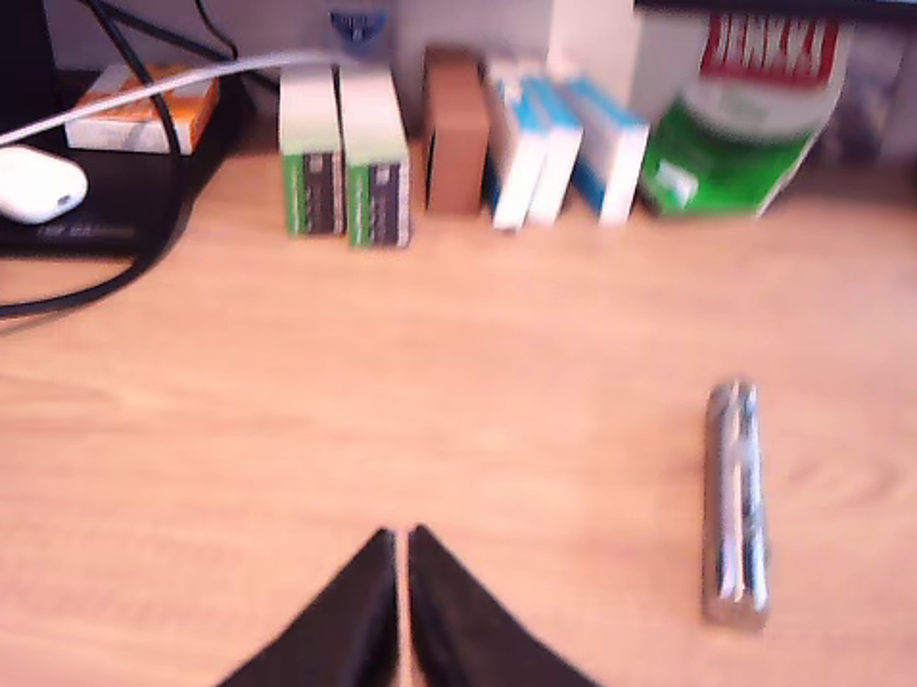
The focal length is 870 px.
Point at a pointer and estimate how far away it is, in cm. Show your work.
Location: (735, 505)
Edge pixels: (705, 504), (764, 504)
Apparent size = 764 - 705 = 59 px
Real size ≈ 1.8 cm
Depth = focal length · real size / apparent size = 870 · 1.8 / 59 = 26.5 cm
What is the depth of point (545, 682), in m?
0.086
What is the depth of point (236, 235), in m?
0.464
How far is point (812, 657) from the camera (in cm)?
24.7
